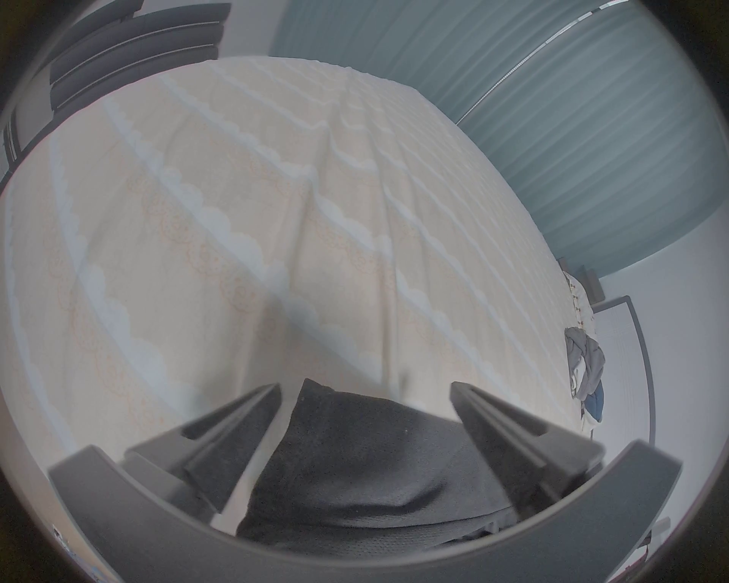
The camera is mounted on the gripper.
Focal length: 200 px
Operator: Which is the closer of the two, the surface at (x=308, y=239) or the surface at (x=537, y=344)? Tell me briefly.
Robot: I'd say the surface at (x=308, y=239).
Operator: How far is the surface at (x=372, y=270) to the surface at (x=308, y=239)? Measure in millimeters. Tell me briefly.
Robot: Best guess: 50 millimetres.
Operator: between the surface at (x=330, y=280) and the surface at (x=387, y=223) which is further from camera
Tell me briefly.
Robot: The surface at (x=387, y=223) lies farther out.
